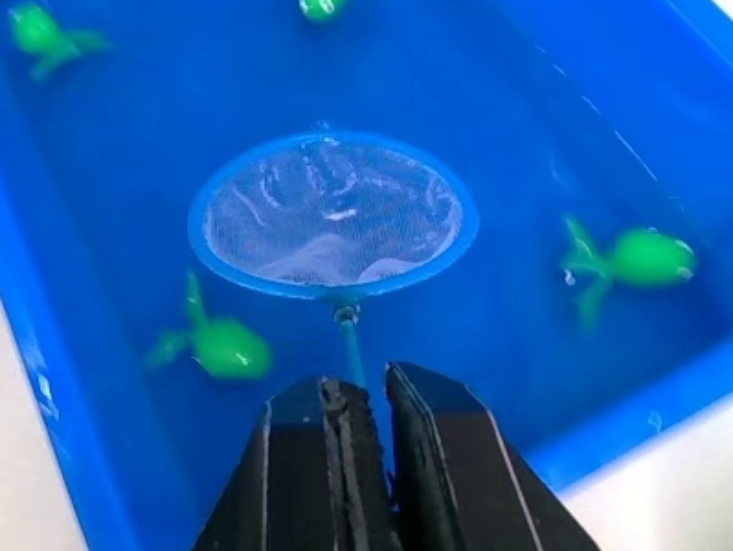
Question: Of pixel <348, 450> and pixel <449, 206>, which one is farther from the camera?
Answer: Pixel <449, 206>

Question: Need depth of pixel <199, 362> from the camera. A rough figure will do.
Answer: Approx. 209 mm

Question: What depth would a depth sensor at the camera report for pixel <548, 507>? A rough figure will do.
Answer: Approx. 65 mm

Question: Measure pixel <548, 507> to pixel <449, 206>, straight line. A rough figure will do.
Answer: Approx. 143 mm

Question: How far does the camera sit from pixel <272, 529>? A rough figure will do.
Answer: Approx. 61 mm

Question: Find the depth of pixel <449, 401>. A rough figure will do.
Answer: Approx. 77 mm

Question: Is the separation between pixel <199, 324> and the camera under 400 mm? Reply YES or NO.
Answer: YES

